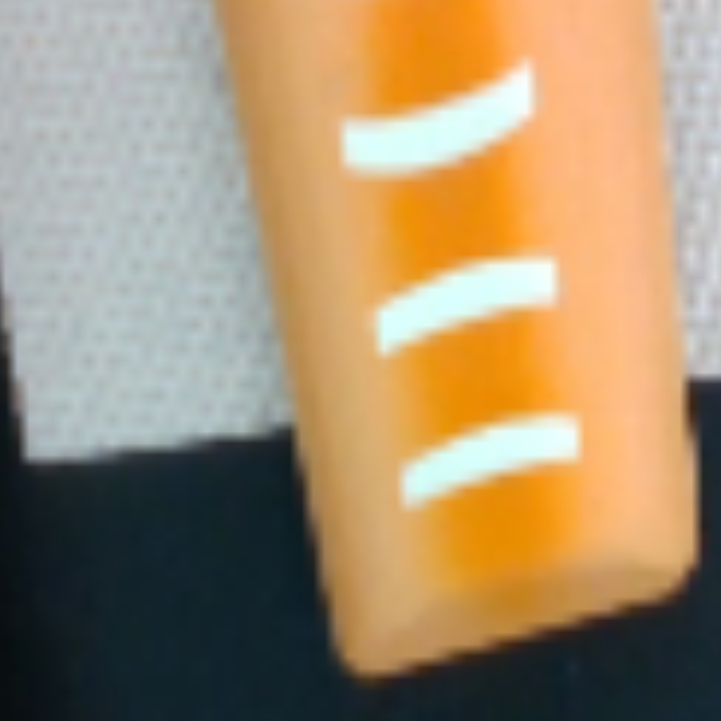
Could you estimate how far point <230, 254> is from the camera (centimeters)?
20.1 cm
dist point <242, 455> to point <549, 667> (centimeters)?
5.3 cm
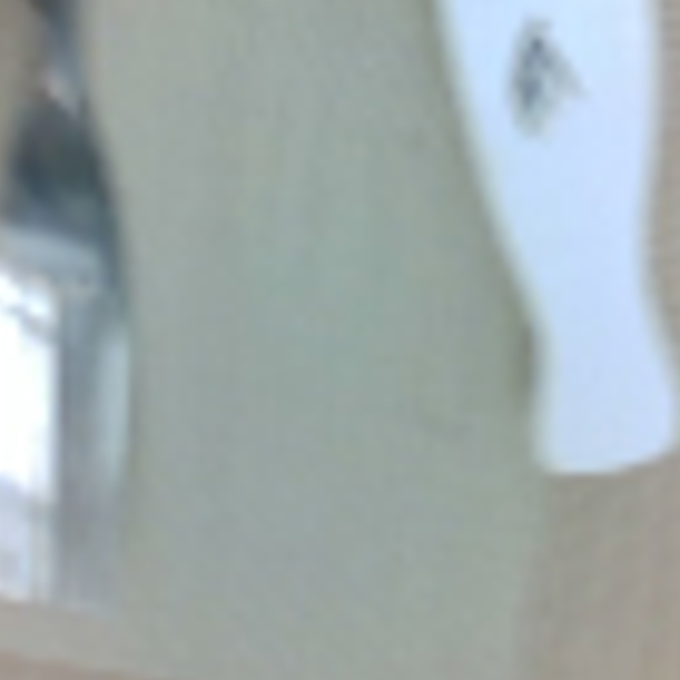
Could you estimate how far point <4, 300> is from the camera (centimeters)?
23.7 cm
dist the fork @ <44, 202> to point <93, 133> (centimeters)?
1.5 cm
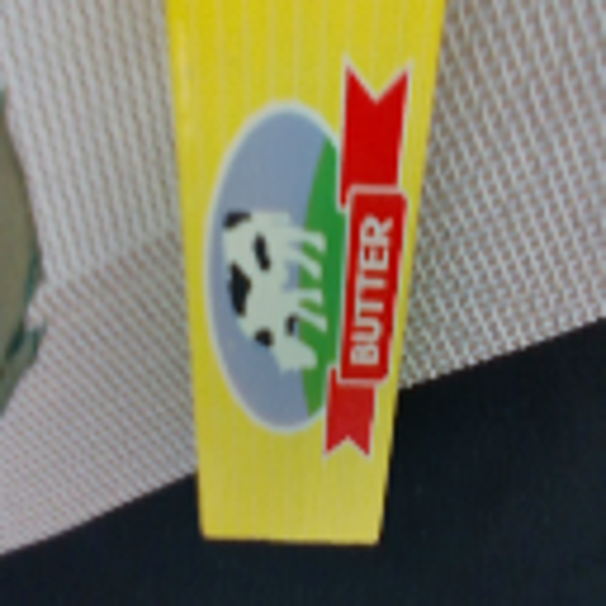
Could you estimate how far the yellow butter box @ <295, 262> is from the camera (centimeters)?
9.5 cm
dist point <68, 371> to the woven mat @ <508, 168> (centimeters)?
10.3 cm
